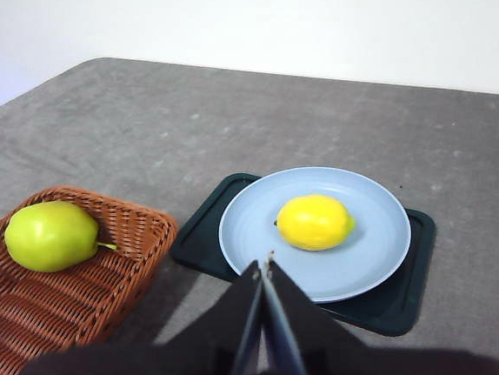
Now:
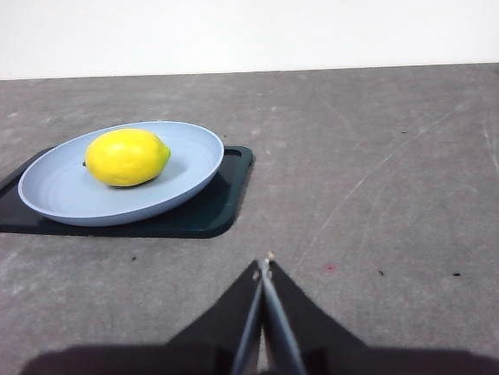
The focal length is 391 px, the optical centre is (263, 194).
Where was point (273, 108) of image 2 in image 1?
[456, 152]
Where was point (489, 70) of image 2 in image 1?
out of view
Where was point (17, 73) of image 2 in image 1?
[195, 60]
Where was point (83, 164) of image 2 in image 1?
[275, 223]
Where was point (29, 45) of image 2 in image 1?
[209, 36]
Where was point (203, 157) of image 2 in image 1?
[383, 222]
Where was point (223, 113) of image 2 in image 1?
[398, 150]
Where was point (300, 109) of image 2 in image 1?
[489, 160]
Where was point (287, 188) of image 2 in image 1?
[474, 286]
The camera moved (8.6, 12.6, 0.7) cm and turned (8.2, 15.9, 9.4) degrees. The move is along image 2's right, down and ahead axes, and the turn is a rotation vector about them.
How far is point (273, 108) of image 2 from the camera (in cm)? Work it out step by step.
Same point in image 1: (456, 152)
Lens distortion: small
With the camera's turn undone = (456, 152) rotated by (-8.2, -15.9, -9.4) degrees = (330, 190)
Disparity in y = 190 - 108 = 82 px
Pixels from centre = 190 - 194 = -4 px
Depth = (focal length * move down - pixels from centre * move ahead) / disparity = (391 * 12.6 - (-4) * 0.7) / 82 = (4926.6 - (-2.8)) / 82 = 4929.4 / 82 = 60.1 cm
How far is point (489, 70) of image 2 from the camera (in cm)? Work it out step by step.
Same point in image 1: out of view, so can't triangulate
Estimated depth ~ 67.2 cm
